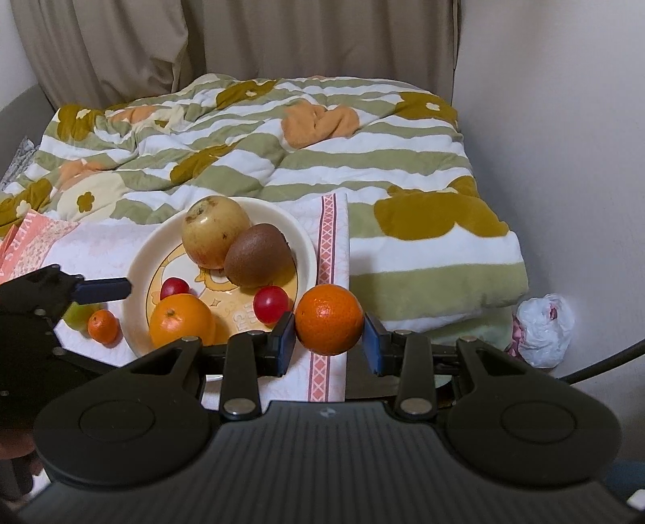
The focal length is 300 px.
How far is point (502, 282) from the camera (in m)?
0.391
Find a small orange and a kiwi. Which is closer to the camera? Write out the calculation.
Small orange: at (327, 312), depth ≈ 13.0 cm
Kiwi: at (258, 255), depth ≈ 25.5 cm
Compare the depths: 13.0 < 25.5
Answer: small orange
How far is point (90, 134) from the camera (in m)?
0.812
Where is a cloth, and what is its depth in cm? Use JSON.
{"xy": [92, 250], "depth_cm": 33.3}
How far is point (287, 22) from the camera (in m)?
0.998
